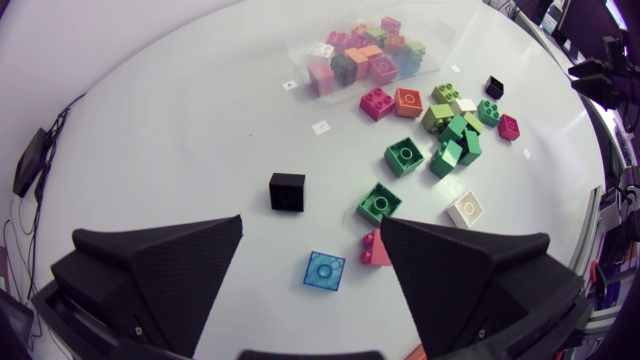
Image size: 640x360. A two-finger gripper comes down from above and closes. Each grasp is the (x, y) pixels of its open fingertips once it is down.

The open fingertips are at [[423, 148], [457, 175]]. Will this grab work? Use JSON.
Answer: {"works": true}

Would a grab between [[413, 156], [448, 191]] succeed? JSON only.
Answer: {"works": false, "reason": "slips"}

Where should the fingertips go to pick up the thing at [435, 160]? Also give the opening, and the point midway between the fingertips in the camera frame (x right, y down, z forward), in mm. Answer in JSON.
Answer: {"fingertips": [[425, 150], [455, 172]], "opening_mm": 46, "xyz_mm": [152, -2, 234]}

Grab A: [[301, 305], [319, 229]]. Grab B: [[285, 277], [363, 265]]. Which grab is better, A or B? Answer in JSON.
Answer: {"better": "A", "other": "blocked"}

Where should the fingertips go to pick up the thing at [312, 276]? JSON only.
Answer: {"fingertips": [[296, 264], [351, 277]]}

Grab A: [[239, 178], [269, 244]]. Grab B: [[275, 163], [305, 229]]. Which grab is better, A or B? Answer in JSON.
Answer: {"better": "B", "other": "misses"}

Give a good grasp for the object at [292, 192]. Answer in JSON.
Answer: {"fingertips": [[263, 193], [316, 196]]}

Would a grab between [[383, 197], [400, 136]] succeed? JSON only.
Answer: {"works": false, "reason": "blocked"}

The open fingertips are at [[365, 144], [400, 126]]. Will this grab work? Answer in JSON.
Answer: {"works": false, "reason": "misses"}

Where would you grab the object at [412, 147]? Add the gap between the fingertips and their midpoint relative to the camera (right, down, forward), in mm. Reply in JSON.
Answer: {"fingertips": [[377, 178], [424, 147]], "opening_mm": 76, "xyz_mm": [103, -2, 238]}

